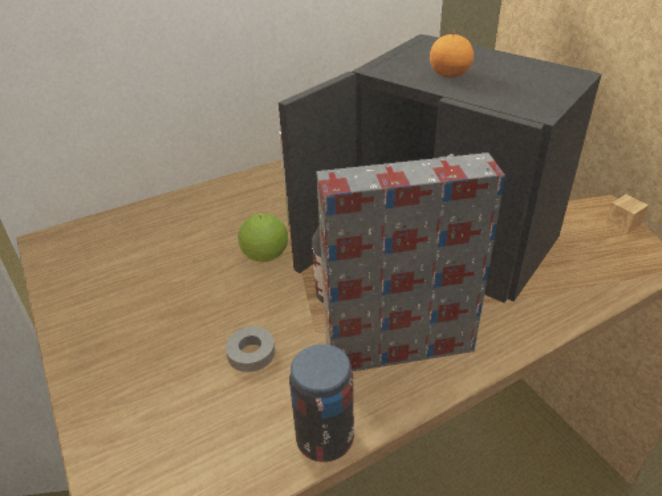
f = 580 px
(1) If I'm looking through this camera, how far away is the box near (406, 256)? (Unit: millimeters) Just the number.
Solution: 685
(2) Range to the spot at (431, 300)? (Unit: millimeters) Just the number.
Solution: 739
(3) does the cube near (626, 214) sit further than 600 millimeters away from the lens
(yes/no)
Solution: yes
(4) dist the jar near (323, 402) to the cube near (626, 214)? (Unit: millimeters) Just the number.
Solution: 690
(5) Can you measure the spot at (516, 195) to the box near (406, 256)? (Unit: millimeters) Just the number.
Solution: 201
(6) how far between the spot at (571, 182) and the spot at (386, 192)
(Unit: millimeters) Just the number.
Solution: 454
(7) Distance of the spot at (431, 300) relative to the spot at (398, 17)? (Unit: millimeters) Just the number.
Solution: 724
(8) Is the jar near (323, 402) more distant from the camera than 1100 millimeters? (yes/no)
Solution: no
